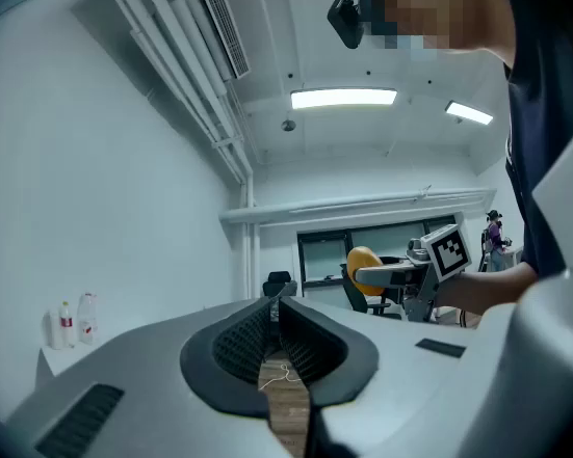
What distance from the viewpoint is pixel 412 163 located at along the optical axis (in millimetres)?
2770

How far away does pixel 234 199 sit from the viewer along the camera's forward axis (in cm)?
277.6

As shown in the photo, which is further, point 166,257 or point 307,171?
point 307,171

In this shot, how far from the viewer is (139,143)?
894 mm

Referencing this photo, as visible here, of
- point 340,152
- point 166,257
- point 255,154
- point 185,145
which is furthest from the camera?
point 340,152

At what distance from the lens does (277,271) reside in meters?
2.518

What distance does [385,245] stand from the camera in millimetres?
2805

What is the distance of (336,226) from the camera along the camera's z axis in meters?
2.749

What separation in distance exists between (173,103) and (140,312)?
216.5 cm

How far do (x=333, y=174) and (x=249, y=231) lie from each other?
6.025 feet

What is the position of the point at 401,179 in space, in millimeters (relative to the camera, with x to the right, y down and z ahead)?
(2323, -962, 2693)

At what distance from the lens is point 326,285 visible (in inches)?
106.15

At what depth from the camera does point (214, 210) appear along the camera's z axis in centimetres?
222.8

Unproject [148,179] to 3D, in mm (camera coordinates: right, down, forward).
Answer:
(-1201, -426, 1033)

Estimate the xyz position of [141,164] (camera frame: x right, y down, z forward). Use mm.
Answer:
(-1215, -536, 949)

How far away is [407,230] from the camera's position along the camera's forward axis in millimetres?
2843

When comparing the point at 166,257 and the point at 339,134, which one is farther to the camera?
the point at 339,134

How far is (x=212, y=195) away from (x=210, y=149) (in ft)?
2.549

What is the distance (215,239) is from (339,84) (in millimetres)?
2840

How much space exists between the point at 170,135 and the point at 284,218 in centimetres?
192.8

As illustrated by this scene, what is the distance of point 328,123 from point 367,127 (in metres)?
0.776

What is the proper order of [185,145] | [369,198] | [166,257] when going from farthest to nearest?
[369,198]
[185,145]
[166,257]

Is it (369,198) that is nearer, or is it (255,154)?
(369,198)
